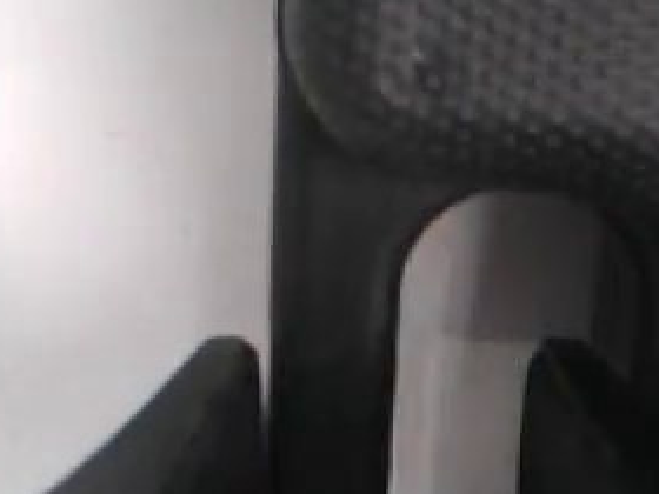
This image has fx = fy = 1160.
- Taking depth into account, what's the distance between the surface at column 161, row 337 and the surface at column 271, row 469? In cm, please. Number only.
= 4.8
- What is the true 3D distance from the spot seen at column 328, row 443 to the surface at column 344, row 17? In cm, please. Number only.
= 4.5
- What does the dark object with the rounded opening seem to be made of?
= It seems to be made of plastic or a similar molded material.
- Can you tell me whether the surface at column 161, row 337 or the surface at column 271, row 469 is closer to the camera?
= surface at column 271, row 469
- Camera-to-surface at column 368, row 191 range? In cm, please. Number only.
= 10.7
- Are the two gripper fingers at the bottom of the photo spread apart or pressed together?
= Spread apart
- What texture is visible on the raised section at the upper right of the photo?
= The raised section has a bumpy texture with many small dots.
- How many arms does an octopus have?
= An octopus has eight arms.
